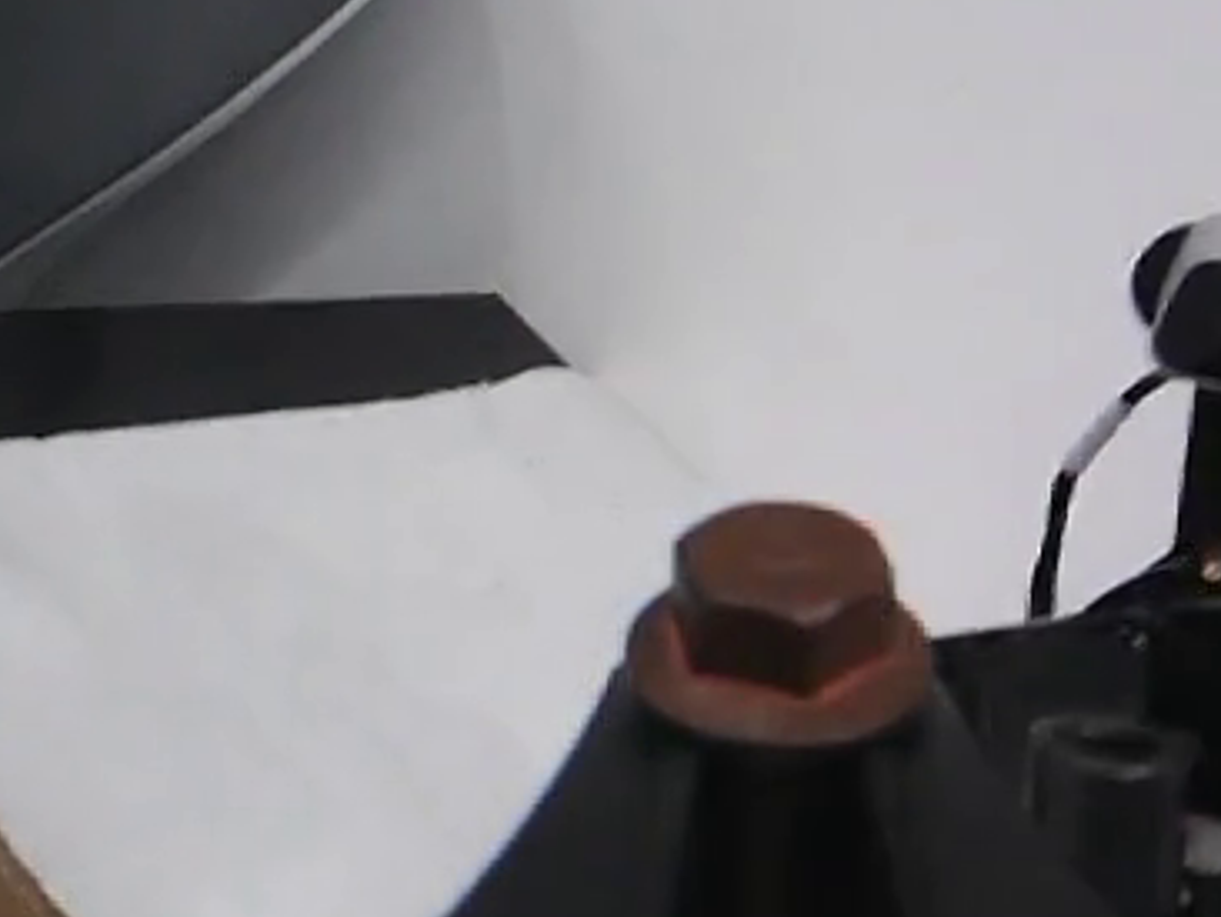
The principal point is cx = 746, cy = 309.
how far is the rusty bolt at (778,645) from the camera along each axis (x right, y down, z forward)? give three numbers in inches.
0.1, 0.8, 3.8
